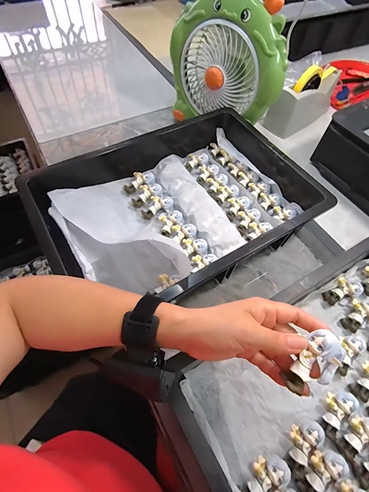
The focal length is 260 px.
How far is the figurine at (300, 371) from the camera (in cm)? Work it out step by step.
Endpoints: (335, 334), (294, 393)
Real size ≈ 6.6 cm
Size in pixels = √((335 − 294)² + (393 − 334)²) = 72 px
Depth = focal length × real size / size in pixels = 260 × 6.6 / 72 = 23.8 cm
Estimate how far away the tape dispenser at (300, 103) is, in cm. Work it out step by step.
Endpoints: (267, 130), (340, 71)
Real size ≈ 23.4 cm
Size in pixels = √((340 − 267)² + (130 − 71)²) = 94 px
Depth = focal length × real size / size in pixels = 260 × 23.4 / 94 = 64.7 cm
